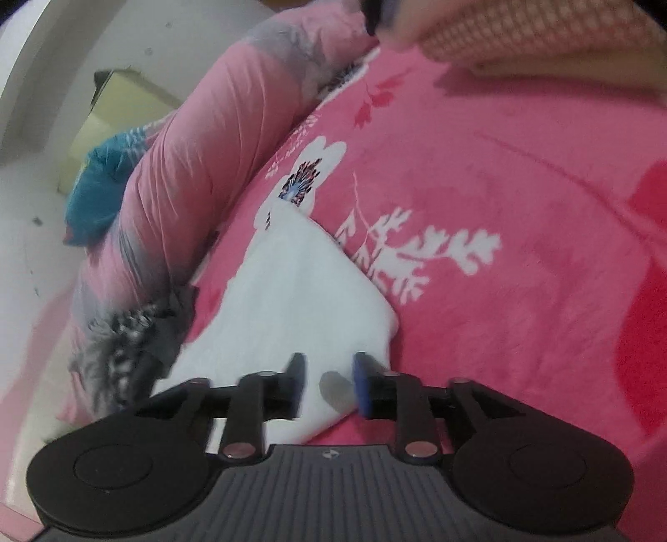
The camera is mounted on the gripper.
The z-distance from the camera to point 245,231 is 555 mm.
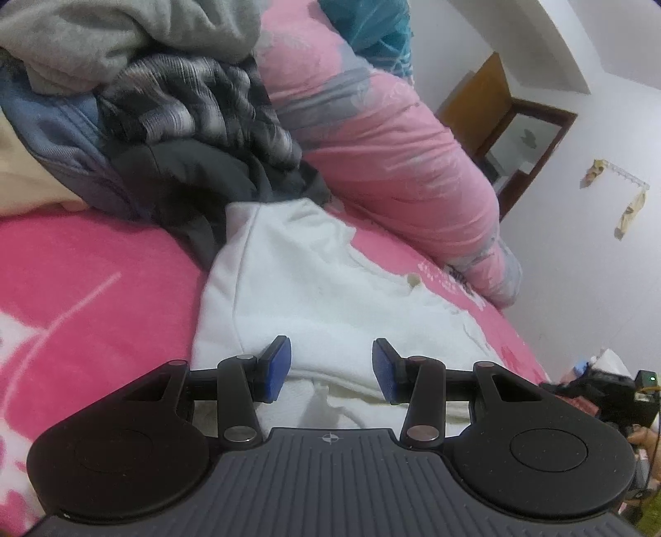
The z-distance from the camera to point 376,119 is 455 mm.
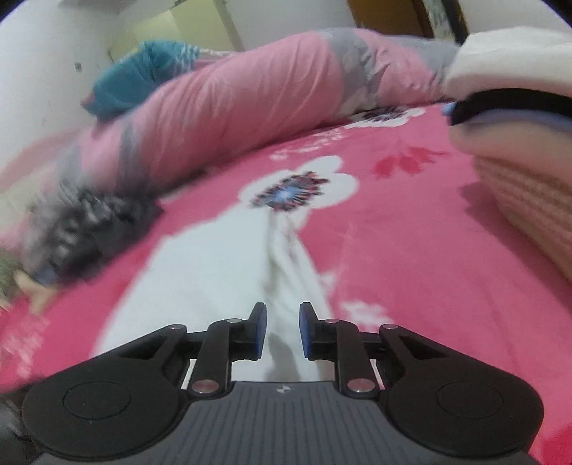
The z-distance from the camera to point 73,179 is 577 mm.
